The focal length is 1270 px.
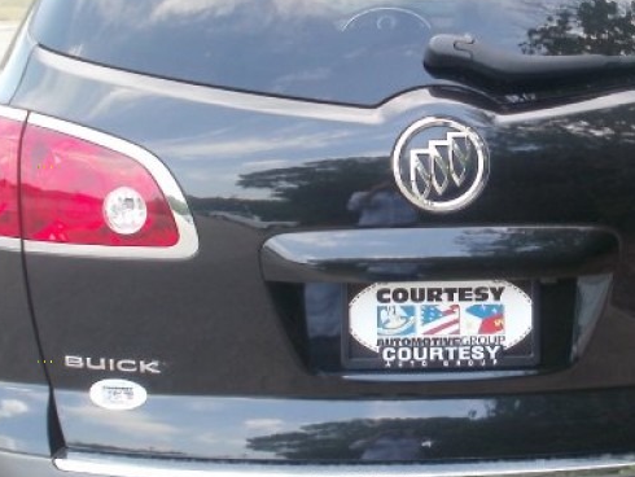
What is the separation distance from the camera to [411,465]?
239 cm

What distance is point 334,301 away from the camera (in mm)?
2418

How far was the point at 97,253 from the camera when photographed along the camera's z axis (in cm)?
245

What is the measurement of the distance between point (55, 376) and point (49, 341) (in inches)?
2.8

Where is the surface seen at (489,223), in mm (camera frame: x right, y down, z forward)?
(320, -28, 2361)

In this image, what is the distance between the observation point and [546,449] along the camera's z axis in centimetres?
242

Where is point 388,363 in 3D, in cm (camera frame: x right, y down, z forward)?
(13, 24, 242)

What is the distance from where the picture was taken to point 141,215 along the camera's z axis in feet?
7.97

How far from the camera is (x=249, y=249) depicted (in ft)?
7.91

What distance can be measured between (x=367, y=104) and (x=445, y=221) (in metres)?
0.27

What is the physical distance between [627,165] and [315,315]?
66 cm

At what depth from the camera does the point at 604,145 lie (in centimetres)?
238

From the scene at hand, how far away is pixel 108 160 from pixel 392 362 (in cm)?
66

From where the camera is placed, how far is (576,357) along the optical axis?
2.42 meters

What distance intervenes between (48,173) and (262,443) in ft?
2.15

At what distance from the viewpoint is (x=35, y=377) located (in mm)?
2537

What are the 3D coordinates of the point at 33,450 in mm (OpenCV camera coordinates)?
(-541, 405, 2512)

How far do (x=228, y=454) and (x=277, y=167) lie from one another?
545 mm
